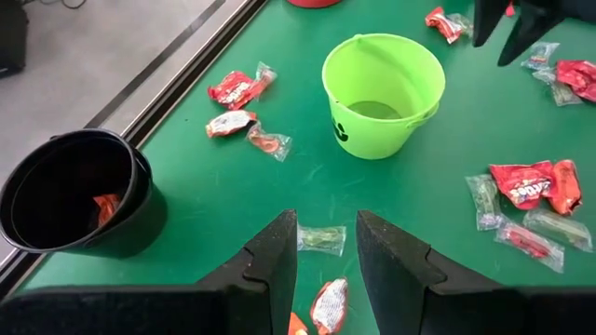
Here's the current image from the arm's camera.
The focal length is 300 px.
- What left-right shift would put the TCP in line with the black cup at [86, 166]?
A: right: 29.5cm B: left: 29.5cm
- B: left: 29.5cm
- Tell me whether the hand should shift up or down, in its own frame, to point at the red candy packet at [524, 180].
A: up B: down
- B: down
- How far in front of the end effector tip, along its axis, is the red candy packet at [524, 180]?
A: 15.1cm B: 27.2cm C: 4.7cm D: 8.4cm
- B: 27.2cm
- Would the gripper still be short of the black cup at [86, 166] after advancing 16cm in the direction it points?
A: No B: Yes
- B: Yes
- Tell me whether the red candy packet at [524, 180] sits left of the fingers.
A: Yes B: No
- B: No
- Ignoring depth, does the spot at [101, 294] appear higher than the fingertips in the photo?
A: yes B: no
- B: no
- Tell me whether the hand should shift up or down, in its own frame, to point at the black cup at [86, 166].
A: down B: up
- A: down
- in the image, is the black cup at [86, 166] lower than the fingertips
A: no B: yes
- A: no
